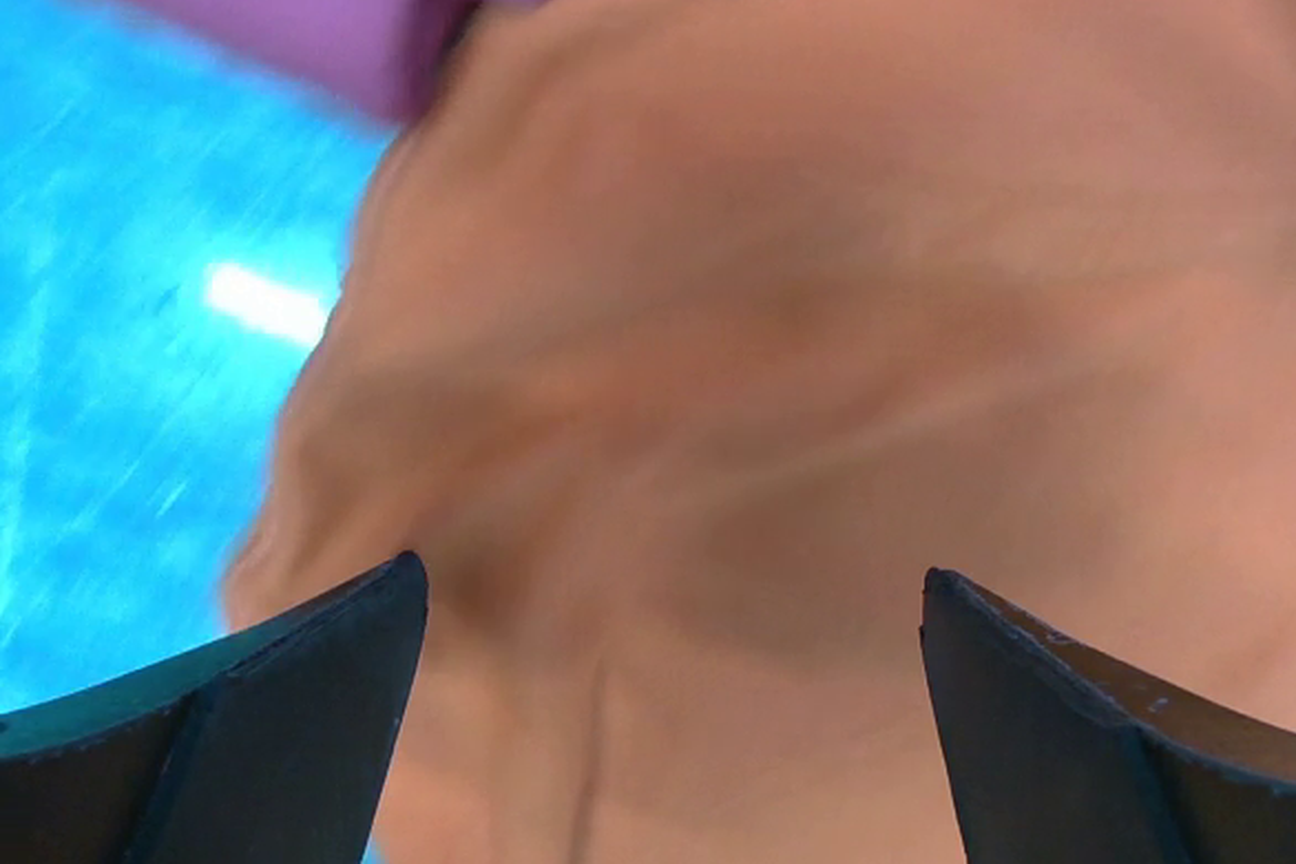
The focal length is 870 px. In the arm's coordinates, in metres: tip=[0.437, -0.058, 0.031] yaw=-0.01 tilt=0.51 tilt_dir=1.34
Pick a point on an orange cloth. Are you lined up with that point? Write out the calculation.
Orange cloth: at (792, 277)
Going straight down, the gripper lands at: (664, 545)
Error right in the image ≈ 0.021 m
Error up in the image ≈ 0.050 m
Image right, in the arm's axes = (cos(yaw), sin(yaw)) = (cos(-0.01), sin(-0.01)) = (1.000, -0.010)
Image up, in the arm's axes = (-sin(yaw), cos(yaw)) = (0.010, 1.000)
Move = error right * image right + error up * image up = 0.021 * (1.000, -0.010) + 0.050 * (0.010, 1.000) = (0.022, 0.050) m
Target = tip + move = (0.437, -0.058) + (0.022, 0.050) = (0.459, -0.008) m
Distance to move = sqrt(0.022^2 + 0.050^2) = 0.055 m
Lined up (within 0.02 m)? 0.055 >= 0.02, so no
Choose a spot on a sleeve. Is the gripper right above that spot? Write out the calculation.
Sleeve: at (357, 20)
Going straight down, the gripper lands at: (664, 545)
Error right in the image ≈ -0.035 m
Error up in the image ≈ 0.084 m
Image right, in the arm's axes = (cos(yaw), sin(yaw)) = (cos(-0.01), sin(-0.01)) = (1.000, -0.010)
Image up, in the arm's axes = (-sin(yaw), cos(yaw)) = (0.010, 1.000)
Move = error right * image right + error up * image up = -0.035 * (1.000, -0.010) + 0.084 * (0.010, 1.000) = (-0.034, 0.084) m
Target = tip + move = (0.437, -0.058) + (-0.034, 0.084) = (0.403, 0.026) m
Distance to move = sqrt((-0.034)^2 + 0.084^2) = 0.091 m
Lined up (within 0.02 m)? 0.091 >= 0.02, so no
